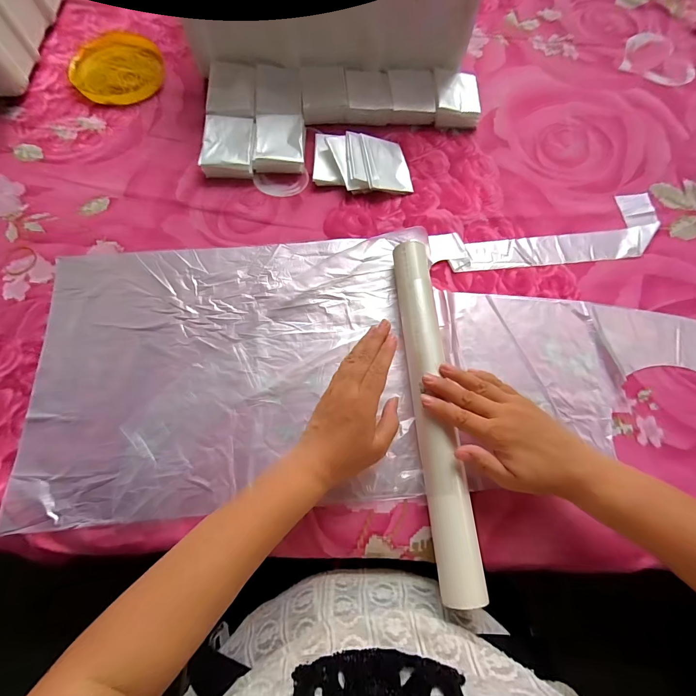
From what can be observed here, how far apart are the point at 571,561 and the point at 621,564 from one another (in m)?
0.039

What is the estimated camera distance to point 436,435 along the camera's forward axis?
13.40 inches

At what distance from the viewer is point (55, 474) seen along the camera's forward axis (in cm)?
35.7

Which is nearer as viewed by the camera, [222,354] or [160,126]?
[222,354]

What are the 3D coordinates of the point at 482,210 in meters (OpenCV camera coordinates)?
(0.177, -0.182, 0.470)

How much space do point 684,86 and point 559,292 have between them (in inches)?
17.25

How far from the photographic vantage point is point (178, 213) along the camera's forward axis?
1.498 ft

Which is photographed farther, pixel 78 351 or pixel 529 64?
pixel 529 64

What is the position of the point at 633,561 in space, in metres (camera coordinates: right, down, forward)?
(0.255, 0.191, 0.318)

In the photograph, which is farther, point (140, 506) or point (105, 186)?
point (105, 186)

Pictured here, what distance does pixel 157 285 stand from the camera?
42.1 cm

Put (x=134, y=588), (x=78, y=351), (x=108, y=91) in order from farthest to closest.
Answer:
(x=108, y=91), (x=78, y=351), (x=134, y=588)

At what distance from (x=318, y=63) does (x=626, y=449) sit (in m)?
0.627

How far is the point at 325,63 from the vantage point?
0.511 metres

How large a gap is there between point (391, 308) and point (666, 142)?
18.73 inches

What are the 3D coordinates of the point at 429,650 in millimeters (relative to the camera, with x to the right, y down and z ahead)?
(63, 236, 277)

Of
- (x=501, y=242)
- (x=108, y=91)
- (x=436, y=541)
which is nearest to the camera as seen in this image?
(x=436, y=541)

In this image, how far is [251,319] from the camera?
0.412 metres

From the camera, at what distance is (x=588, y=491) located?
287mm

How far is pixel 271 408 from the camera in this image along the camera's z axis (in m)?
0.378

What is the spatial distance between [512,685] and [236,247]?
1.581ft

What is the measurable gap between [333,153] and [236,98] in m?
0.162

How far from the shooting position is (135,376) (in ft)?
1.270
